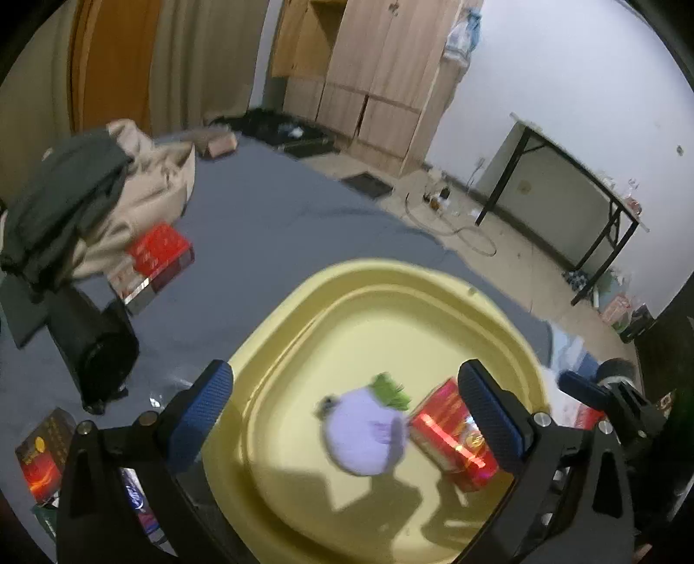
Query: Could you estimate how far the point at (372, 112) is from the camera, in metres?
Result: 1.426
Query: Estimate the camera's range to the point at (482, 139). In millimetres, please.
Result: 1511
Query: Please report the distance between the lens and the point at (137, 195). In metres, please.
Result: 0.201
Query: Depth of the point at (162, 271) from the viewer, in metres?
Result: 0.193
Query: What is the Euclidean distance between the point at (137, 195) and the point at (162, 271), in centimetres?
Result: 9.6
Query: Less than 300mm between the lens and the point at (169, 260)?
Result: yes
